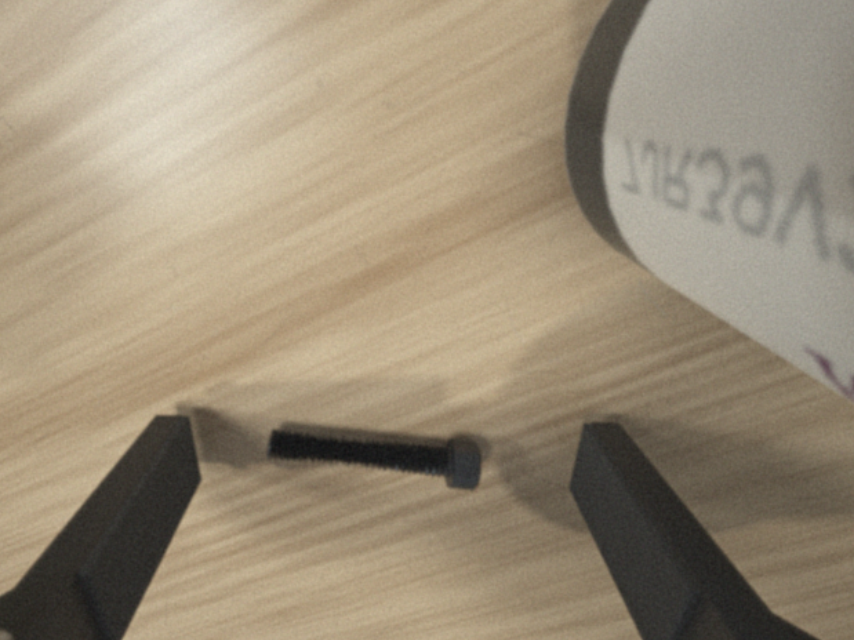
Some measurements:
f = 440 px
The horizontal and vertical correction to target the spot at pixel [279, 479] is 3.0 centimetres left and 1.6 centimetres down.
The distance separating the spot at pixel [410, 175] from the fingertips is 6.9 centimetres.
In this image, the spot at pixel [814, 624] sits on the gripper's right.
